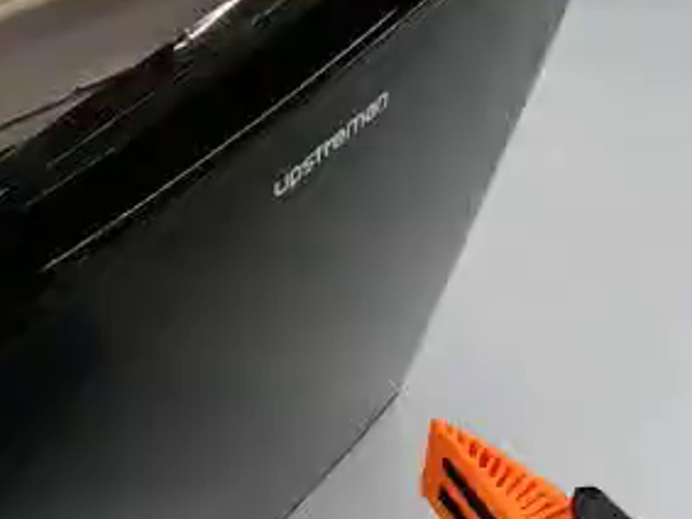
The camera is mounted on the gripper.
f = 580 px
Input: In this image, which is closer: the surface at (526, 307) or the surface at (541, 170)?
Output: surface at (526, 307)
Input: At what distance from the camera does the surface at (478, 375) appear in mm? A rough figure will do. Digits only.
Output: 995
Input: What's the range from the camera to the surface at (668, 280) in mm? A rough figure will do. Digits only.
Output: 1122
Input: For the surface at (619, 290) and the surface at (346, 507), which is farther from the camera?
Output: surface at (619, 290)
Input: distance camera the surface at (585, 231)
Use mm. A rough figure will do. Digits only.
Output: 1171
